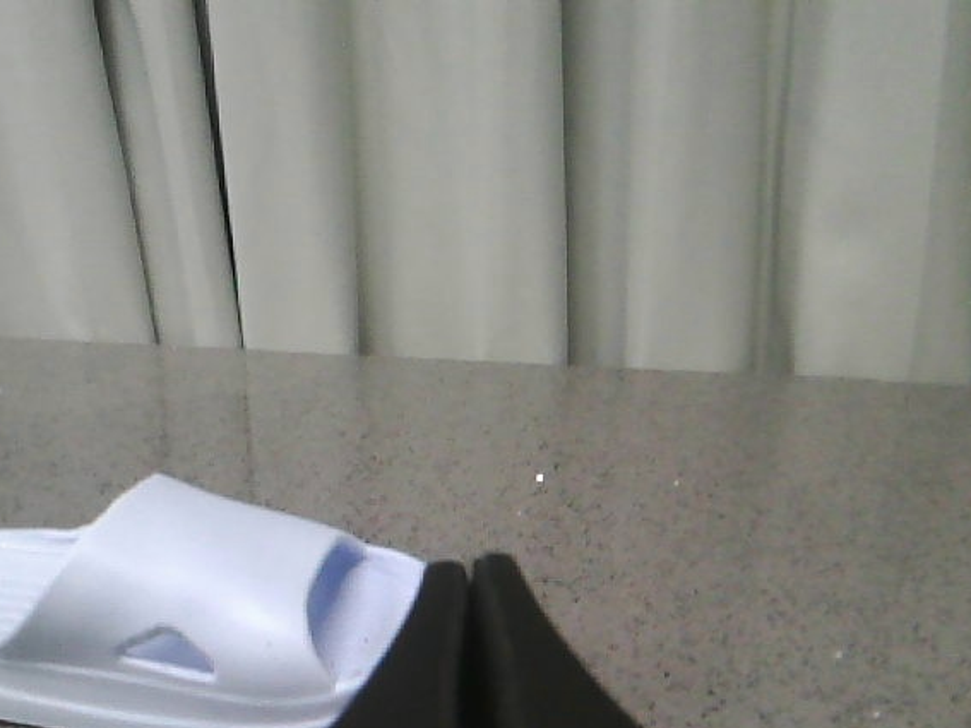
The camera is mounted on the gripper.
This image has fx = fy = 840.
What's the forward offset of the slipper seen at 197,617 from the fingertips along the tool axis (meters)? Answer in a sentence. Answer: Projected onto the approach axis, the distance from the fingertips to the slipper seen at 197,617 comes to 0.128 m.
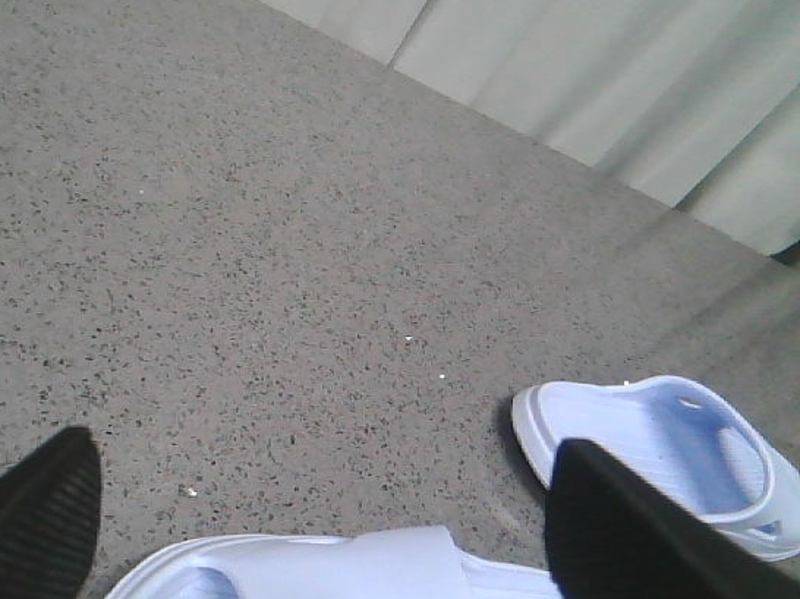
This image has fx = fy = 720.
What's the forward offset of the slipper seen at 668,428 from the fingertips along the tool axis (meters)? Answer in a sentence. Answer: Projected onto the approach axis, the distance from the fingertips to the slipper seen at 668,428 comes to 0.298 m.
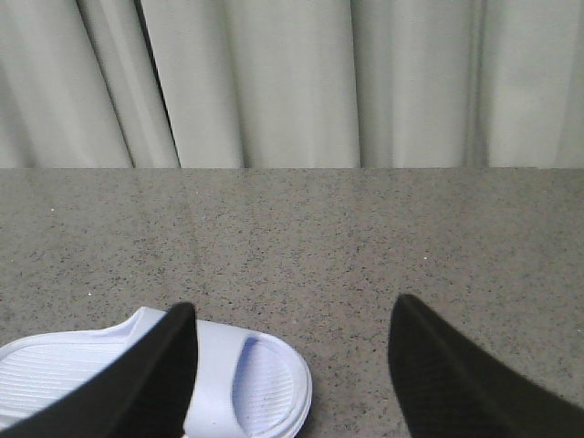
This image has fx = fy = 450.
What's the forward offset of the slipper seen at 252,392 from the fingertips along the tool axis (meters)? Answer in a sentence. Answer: Projected onto the approach axis, the distance from the fingertips to the slipper seen at 252,392 comes to 0.141 m.
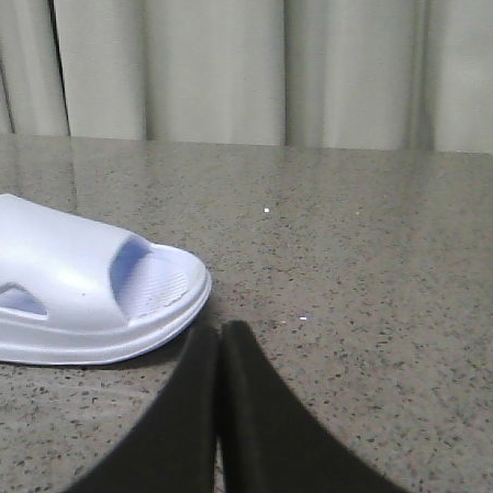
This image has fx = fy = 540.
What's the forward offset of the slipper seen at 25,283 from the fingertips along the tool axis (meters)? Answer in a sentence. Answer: Projected onto the approach axis, the distance from the fingertips to the slipper seen at 25,283 comes to 0.126 m.
